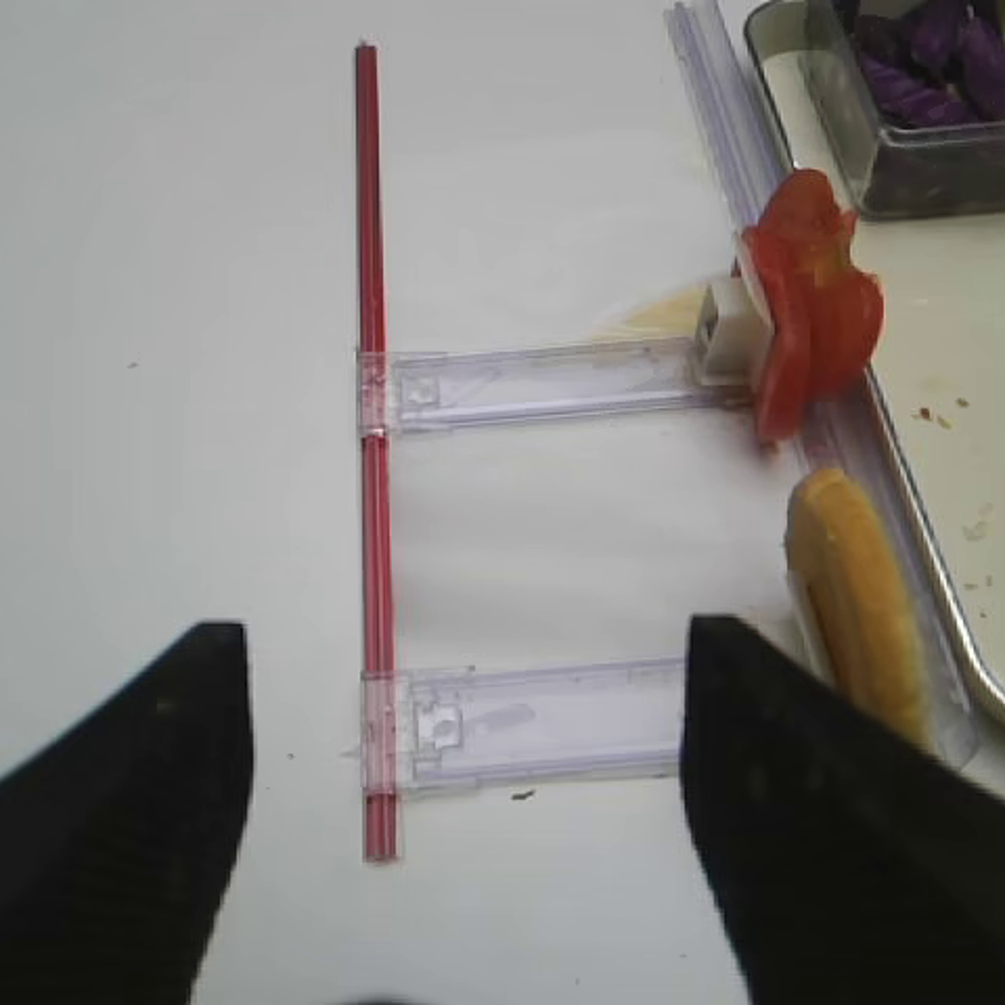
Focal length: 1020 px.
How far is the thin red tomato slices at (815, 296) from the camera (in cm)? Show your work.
Real size ≈ 9.0 cm
Endpoints: (807, 169), (823, 401)
Apparent size = √((823 - 807)² + (401 - 169)²) = 233 px
Depth = focal length · real size / apparent size = 1020 · 9.0 / 233 = 39.4 cm
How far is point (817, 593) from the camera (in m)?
0.281
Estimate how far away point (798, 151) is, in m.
0.473
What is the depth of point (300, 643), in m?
0.352
